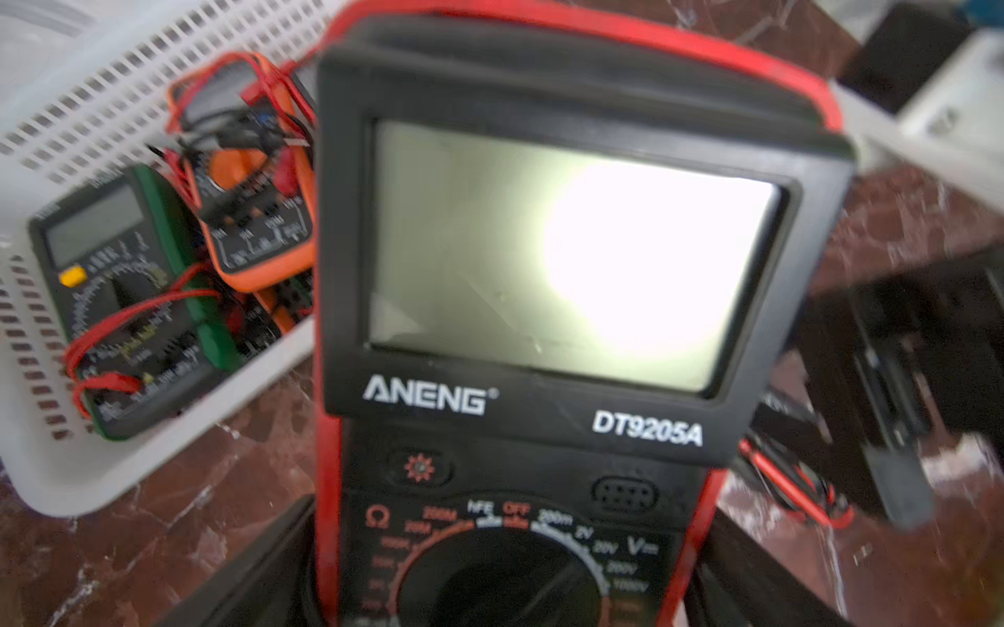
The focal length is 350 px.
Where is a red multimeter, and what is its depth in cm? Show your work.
Location: (583, 177)
Opposite edges: (318, 312), (794, 315)
Span in the image = √((794 - 318)² + (315 - 312)²) = 476 px
Real span ≈ 8.1 cm
Distance from the camera = focal length · real span / span in the image = 350 · 8.1 / 476 = 6.0 cm
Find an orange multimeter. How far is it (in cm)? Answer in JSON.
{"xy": [249, 186], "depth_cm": 23.7}
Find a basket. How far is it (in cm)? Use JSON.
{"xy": [81, 120], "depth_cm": 25.8}
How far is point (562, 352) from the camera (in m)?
0.063
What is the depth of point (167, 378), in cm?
21.0
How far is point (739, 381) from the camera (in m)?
0.063
